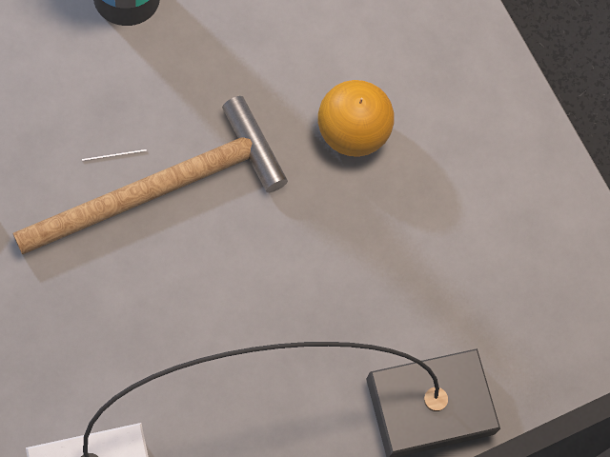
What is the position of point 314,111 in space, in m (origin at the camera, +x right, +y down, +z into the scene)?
(0.010, -0.131, 1.499)

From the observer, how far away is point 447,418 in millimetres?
1353

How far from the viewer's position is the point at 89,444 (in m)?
1.260

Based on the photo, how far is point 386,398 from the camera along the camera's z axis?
4.446 feet

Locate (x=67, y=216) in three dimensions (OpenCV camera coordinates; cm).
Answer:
(-25.0, -1.3, 140.2)

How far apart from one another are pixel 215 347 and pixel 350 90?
30.9 cm

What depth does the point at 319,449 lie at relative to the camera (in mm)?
1365

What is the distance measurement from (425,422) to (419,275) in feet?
0.564

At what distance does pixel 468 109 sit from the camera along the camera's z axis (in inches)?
59.75

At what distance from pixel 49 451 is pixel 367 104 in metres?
0.490

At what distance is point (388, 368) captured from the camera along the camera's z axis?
1367mm

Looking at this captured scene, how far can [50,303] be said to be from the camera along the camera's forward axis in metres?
1.394

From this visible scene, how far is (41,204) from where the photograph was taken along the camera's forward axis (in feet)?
4.696

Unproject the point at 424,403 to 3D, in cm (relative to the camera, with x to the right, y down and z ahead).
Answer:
(12.2, 17.8, 135.7)

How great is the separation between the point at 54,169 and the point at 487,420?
1.750 feet

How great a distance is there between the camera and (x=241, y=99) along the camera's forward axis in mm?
1469

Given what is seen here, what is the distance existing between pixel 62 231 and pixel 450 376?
43.2 cm

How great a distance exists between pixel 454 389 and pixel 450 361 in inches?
1.19
